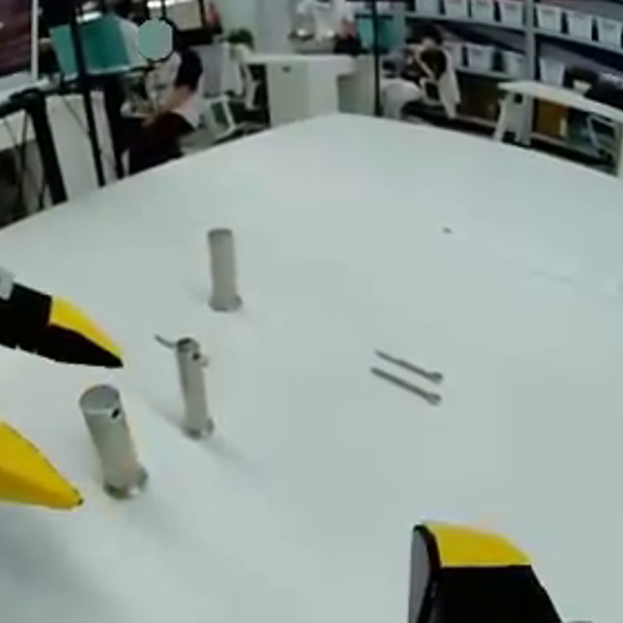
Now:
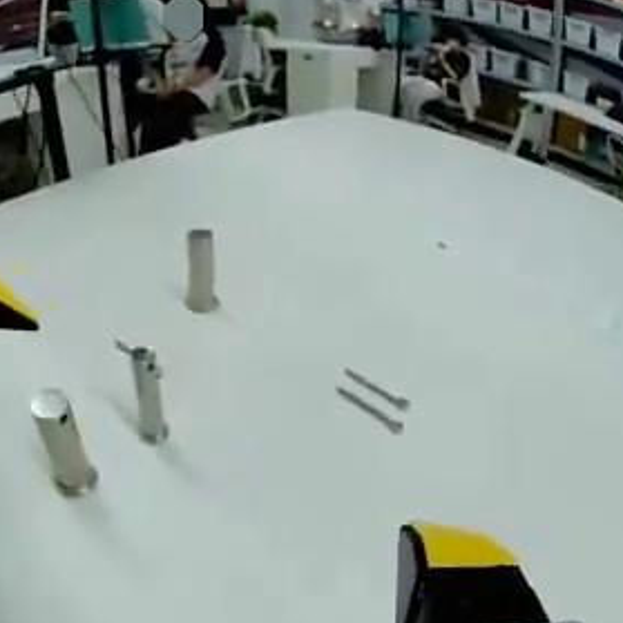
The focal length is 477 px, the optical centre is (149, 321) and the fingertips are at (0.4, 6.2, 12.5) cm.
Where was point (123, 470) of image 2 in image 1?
[172, 465]
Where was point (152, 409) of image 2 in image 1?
[197, 403]
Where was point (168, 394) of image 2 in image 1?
[210, 386]
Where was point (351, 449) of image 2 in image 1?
[392, 425]
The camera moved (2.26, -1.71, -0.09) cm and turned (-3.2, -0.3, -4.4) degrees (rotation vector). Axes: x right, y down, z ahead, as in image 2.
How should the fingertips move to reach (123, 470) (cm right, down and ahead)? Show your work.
Same point in image 1: (172, 465)
Lens distortion: small
Corrected for the turn = (172, 465) rotated by (3.2, 0.3, 4.4) degrees = (164, 438)
Disparity in x = 164 - 123 = 41 px
Pixels from centre = 164 - 149 = 15 px
Depth = (focal length * move right - pixels from centre * move ahead) / disparity = (477 * 2.26 - 15 * (-0.09)) / 41 = (1078.02 - (-1.35)) / 41 = 1079.37 / 41 = 26.3 cm
Right of the camera ≈ -1.5 cm
Down from the camera ≈ 8.5 cm
From the fingertips = (right, down, depth) - fingertips = (-1.5, 8.5, 26.3) - (0.4, 6.2, 12.5) = (-1.9, 2.3, 13.8) cm
Between the fingers? no
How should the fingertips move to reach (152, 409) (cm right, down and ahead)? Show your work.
Same point in image 1: (197, 403)
Lens distortion: small
Corrected for the turn = (197, 403) rotated by (3.2, 0.3, 4.4) degrees = (194, 379)
Disparity in x = 194 - 152 = 42 px
Pixels from centre = 194 - 149 = 45 px
Depth = (focal length * move right - pixels from centre * move ahead) / disparity = (477 * 2.26 - 45 * (-0.09)) / 42 = (1078.02 - (-4.05)) / 42 = 1082.07 / 42 = 25.8 cm
Right of the camera = (x - centre x) * depth / focal length = (152 - 149) * 25.8 / 477 = 0.2 cm
Down from the camera = (y - centre y) * depth / focal length = (409 - 321) * 25.8 / 477 = 4.8 cm
From the fingertips = (right, down, depth) - fingertips = (0.2, 4.8, 25.8) - (0.4, 6.2, 12.5) = (-0.2, -1.4, 13.3) cm
Between the fingers? no
